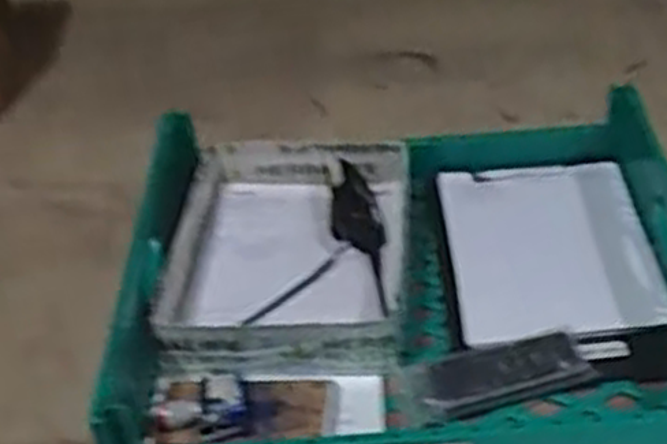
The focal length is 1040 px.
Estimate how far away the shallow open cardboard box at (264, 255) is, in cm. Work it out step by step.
Endpoints: (165, 258), (405, 258)
Physical size ≈ 25.3 cm
Apparent size = 405 − 165 = 240 px
Distance = focal length × physical size / apparent size = 1040 × 25.3 / 240 = 109.6 cm
